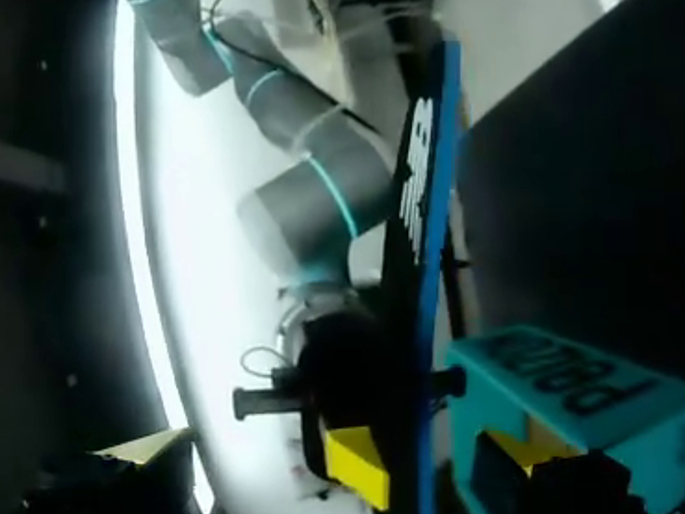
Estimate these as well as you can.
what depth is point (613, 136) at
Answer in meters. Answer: 0.333 m
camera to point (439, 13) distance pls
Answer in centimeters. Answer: 232.6 cm
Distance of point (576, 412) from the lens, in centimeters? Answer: 28.0 cm
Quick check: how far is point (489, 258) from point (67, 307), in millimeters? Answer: 3315 mm
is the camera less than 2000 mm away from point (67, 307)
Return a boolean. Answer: False
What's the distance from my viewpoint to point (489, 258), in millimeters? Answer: 745 mm
